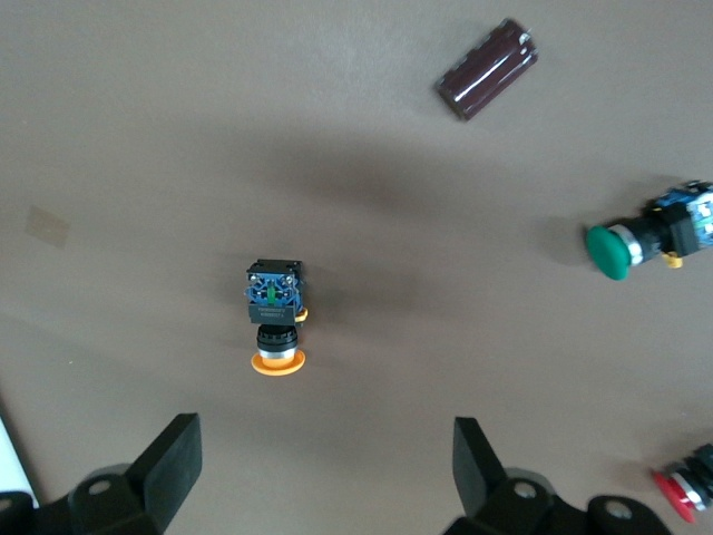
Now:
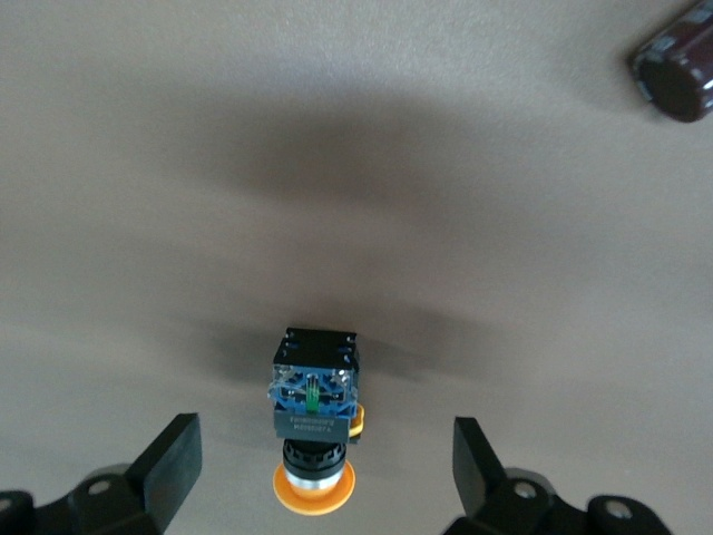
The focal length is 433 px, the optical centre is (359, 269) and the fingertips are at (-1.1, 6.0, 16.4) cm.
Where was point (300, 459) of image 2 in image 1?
[265, 338]
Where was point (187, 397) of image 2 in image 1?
[187, 315]
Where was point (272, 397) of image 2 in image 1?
[247, 295]
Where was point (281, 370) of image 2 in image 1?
[251, 277]
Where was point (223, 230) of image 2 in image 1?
[218, 198]
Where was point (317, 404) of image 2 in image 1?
[274, 299]
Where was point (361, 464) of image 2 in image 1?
[312, 355]
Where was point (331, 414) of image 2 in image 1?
[283, 304]
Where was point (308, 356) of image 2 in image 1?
[268, 269]
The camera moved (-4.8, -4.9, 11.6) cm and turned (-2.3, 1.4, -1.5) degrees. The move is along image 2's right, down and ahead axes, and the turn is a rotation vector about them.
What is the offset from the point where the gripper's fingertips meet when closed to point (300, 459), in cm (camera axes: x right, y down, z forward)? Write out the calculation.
Match in image 1: (265, 338)
Lens distortion: small
Without the rotation = (265, 338) rotated by (2.3, -1.4, 1.5) degrees = (253, 318)
Parallax in y = 318 - 459 = -141 px
Pixels from centre = 318 - 269 = 49 px
Depth = (focal length * move down - pixels from centre * move ahead) / parallax = (433 * (-4.9) - 49 * 11.6) / (-141) = (-2121.7 - 568.4) / (-141) = -2690.1 / (-141) = 19.1 cm
Right of the camera = (x - centre x) * depth / focal length = (300 - 359) * 19.1 / 433 = -2.6 cm
Down from the camera = (y - centre y) * depth / focal length = (459 - 269) * 19.1 / 433 = 8.4 cm
From the fingertips = (right, down, depth) - fingertips = (-2.6, 8.4, 19.1) - (-1.1, 6.0, 16.4) = (-1.5, 2.4, 2.7) cm
Is that point where the fingertips would close? no
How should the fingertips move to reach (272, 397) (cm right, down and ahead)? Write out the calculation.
Match in image 1: (247, 295)
Lens distortion: small
Without the rotation = (247, 295) rotated by (2.3, -1.4, 1.5) degrees = (235, 275)
Parallax in y = 275 - 397 = -122 px
Pixels from centre = 275 - 269 = 6 px
Depth = (focal length * move down - pixels from centre * move ahead) / parallax = (433 * (-4.9) - 6 * 11.6) / (-122) = (-2121.7 - 69.6) / (-122) = -2191.3 / (-122) = 18.0 cm
Right of the camera = (x - centre x) * depth / focal length = (272 - 359) * 18.0 / 433 = -3.6 cm
Down from the camera = (y - centre y) * depth / focal length = (397 - 269) * 18.0 / 433 = 5.3 cm
From the fingertips = (right, down, depth) - fingertips = (-3.6, 5.3, 18.0) - (-1.1, 6.0, 16.4) = (-2.5, -0.7, 1.6) cm
Is that point where the fingertips would close? no
